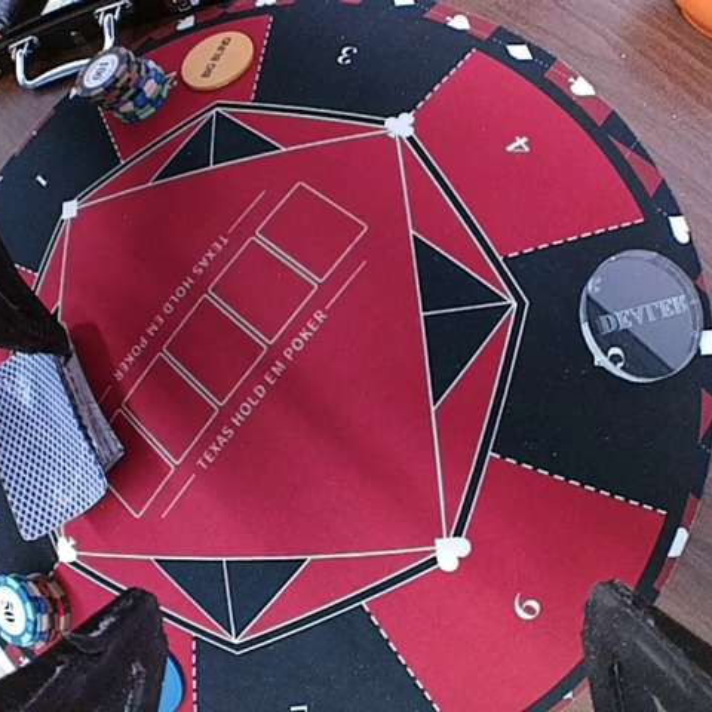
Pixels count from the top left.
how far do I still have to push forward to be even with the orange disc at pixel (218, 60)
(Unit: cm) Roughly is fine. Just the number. 26
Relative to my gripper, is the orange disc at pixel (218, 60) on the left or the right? left
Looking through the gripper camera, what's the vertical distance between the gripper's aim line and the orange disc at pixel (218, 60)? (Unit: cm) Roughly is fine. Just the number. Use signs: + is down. -15
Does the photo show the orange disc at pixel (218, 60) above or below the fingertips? above
